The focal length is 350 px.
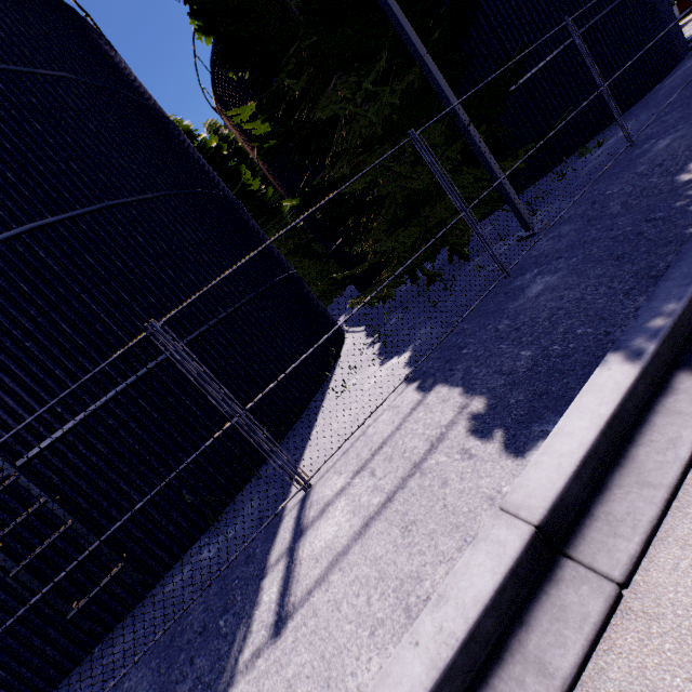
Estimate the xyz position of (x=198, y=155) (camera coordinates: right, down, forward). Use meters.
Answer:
(-4.92, -6.36, 11.54)

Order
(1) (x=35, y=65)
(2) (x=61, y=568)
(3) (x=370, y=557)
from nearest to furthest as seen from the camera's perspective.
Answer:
(3) (x=370, y=557)
(2) (x=61, y=568)
(1) (x=35, y=65)

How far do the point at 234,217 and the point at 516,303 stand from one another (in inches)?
330

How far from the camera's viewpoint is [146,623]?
16.6 feet

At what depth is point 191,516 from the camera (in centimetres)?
630

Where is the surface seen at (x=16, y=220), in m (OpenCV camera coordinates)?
(-5.68, -2.17, 5.97)

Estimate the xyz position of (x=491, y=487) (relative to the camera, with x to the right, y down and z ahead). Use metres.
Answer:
(1.40, 1.36, 3.33)

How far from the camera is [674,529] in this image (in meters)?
1.98

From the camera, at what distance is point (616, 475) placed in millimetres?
2363

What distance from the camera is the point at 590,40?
11141 mm

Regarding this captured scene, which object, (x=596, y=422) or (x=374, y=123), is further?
(x=374, y=123)

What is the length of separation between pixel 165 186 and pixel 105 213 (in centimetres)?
196

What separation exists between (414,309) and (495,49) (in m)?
9.23

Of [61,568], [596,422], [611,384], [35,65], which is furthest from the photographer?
[35,65]

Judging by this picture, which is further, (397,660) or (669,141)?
(669,141)

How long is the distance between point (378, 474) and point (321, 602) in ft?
4.83

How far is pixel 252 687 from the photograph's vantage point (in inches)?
124

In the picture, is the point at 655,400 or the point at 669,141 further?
the point at 669,141

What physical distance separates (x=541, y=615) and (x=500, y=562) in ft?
1.01

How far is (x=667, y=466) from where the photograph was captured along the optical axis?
220 centimetres

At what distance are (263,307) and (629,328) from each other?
754 cm

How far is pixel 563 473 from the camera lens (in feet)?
7.82

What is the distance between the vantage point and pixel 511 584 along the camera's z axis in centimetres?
213
